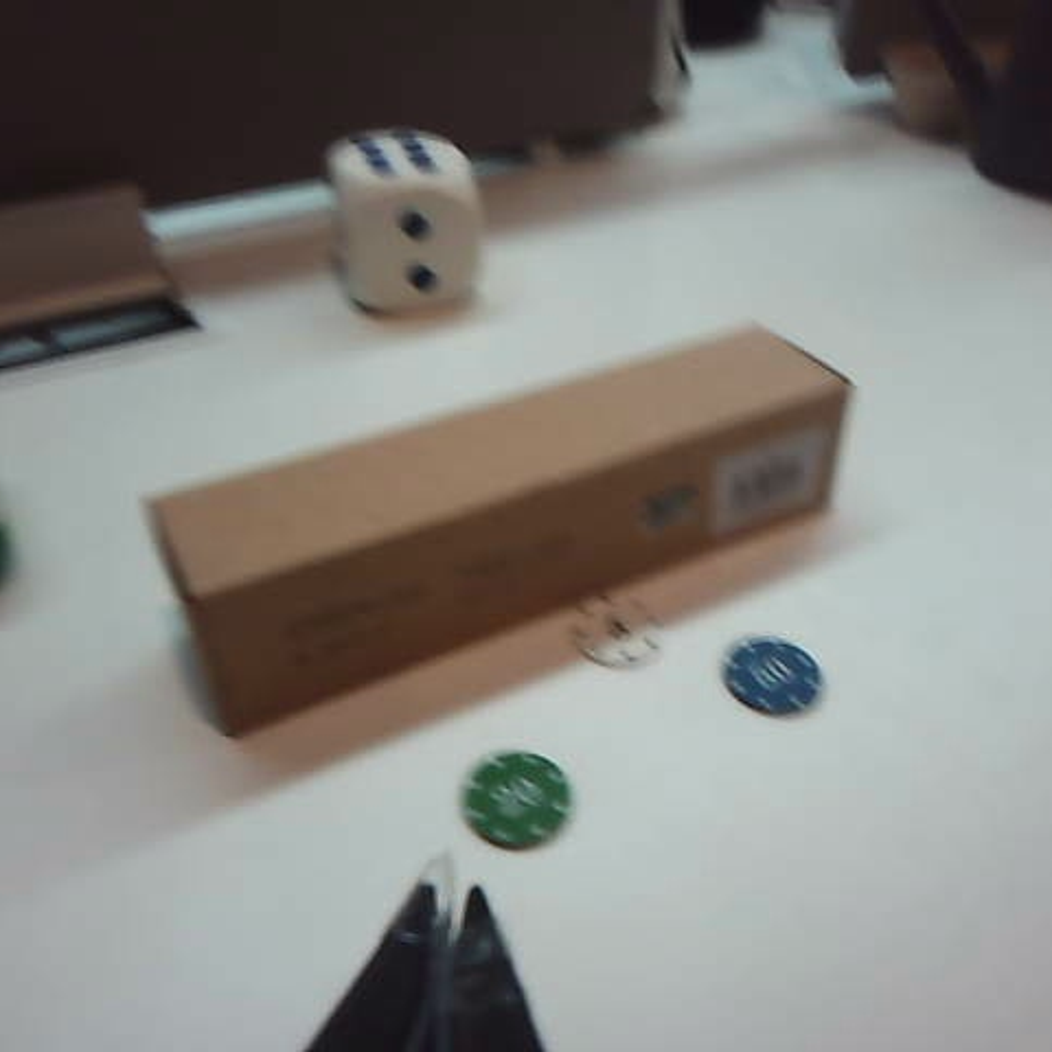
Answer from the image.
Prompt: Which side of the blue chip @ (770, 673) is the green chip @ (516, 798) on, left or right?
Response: left

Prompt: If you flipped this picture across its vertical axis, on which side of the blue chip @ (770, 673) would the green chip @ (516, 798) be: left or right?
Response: right

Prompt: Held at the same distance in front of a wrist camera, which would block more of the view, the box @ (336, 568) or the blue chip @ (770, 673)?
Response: the box

